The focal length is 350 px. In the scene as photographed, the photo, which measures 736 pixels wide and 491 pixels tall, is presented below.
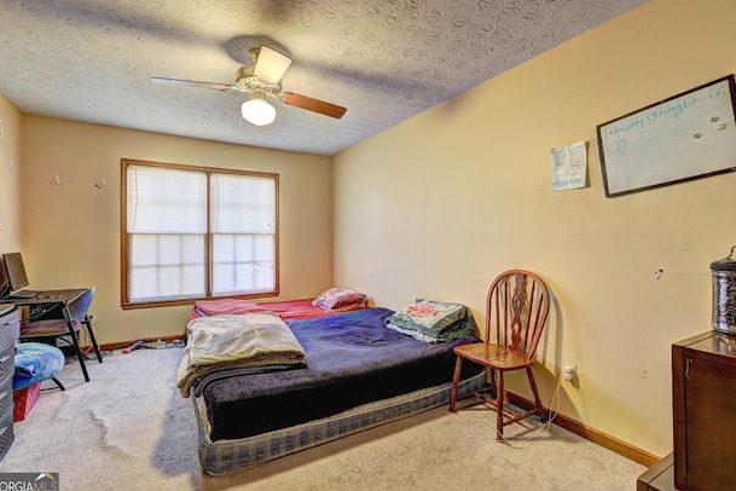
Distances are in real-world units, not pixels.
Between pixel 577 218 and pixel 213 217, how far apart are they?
405cm

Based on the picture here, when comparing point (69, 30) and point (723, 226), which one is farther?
point (69, 30)

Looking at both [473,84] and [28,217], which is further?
[28,217]

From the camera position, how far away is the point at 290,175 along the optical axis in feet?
16.3

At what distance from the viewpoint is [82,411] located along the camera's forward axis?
253 centimetres

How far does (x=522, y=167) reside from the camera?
8.42 ft

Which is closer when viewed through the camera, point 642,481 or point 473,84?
point 642,481

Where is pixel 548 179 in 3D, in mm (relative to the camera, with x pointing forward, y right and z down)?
(2409, 1250, -459)

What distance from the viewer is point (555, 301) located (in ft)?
7.77

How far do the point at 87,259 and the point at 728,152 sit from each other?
5.29m

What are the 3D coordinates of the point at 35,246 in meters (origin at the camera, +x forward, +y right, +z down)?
(3.61, -3.44, 0.00)

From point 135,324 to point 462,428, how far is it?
3.78 m

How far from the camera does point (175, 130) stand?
3978 millimetres

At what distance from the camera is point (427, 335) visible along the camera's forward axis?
289cm

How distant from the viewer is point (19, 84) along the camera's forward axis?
9.31 ft

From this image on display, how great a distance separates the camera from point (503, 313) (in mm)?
2693

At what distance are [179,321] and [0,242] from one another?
5.95ft

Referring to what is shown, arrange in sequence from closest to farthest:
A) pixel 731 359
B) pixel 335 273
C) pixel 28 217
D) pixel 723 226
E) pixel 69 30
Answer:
pixel 731 359
pixel 723 226
pixel 69 30
pixel 28 217
pixel 335 273

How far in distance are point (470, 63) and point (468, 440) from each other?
255cm

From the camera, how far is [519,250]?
260 cm

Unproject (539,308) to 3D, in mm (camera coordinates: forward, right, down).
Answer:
(2398, 1179, 434)

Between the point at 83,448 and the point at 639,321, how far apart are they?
329cm

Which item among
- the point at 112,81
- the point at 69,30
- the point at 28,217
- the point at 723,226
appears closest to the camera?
the point at 723,226
